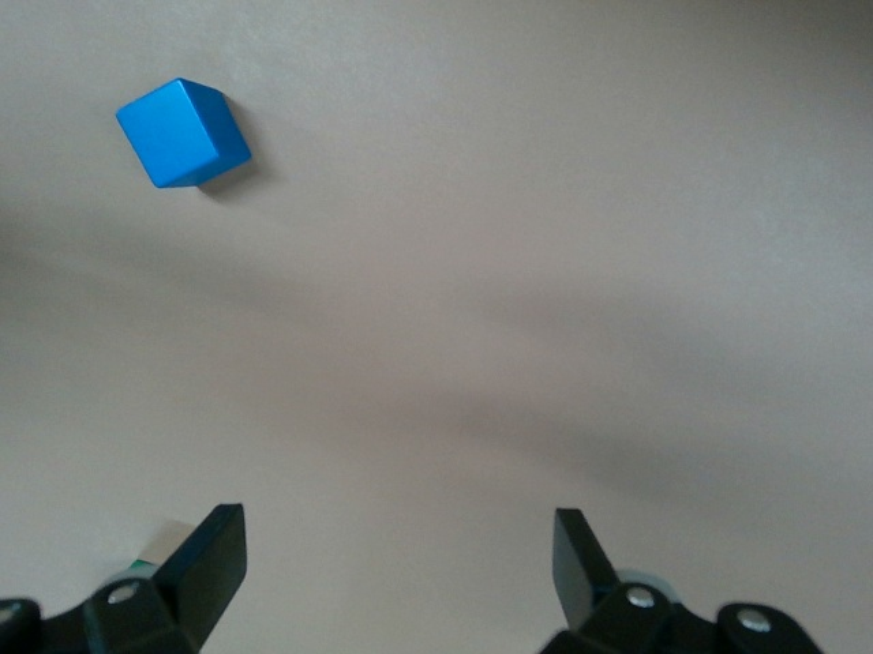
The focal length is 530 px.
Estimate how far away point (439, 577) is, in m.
0.463
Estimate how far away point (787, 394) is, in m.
0.398
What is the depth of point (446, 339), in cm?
40.0
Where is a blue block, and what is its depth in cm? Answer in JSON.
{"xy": [180, 128], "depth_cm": 31.8}
